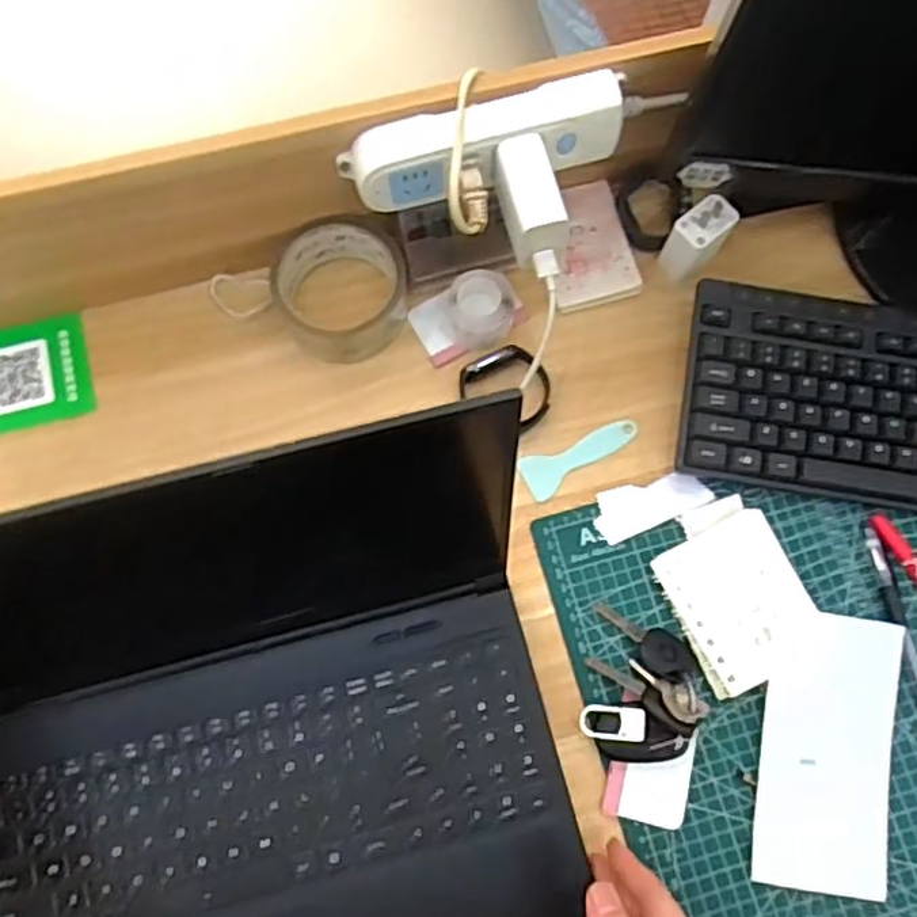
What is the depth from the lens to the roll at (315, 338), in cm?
56.0
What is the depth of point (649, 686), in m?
0.485
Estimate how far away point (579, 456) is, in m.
0.555
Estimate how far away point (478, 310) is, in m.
0.554
